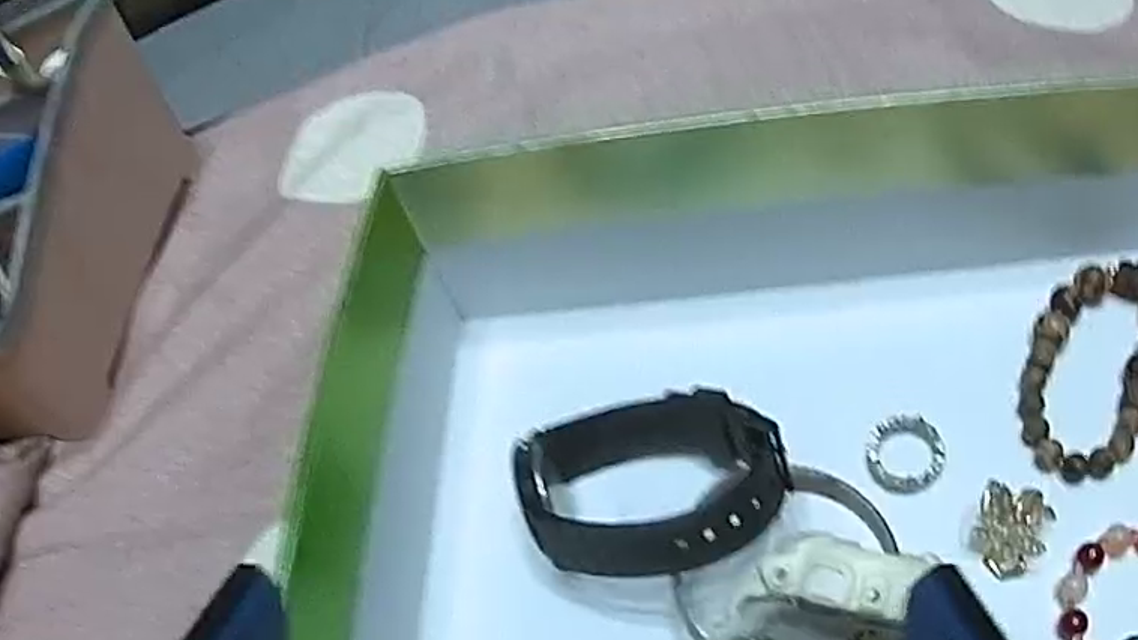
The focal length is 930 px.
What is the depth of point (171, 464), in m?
0.30
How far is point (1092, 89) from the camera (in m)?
0.22
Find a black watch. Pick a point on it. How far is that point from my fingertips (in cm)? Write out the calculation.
Where the fingertips would meet: at (589, 566), depth ~ 13.1 cm
Black watch: at (712, 427), depth ~ 24.6 cm
Forward = object depth - fingertip depth = 24.6 - 13.1 = 11.5 cm
Right of the fingertips ~ 3.3 cm
Down from the fingertips ~ -0.7 cm
Straight-line distance = sqrt(forward**2 + right**2 + down**2) = sqrt(11.5**2 + 3.3**2 + (-0.7)**2) = 12.0 cm
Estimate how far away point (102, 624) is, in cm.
26.9
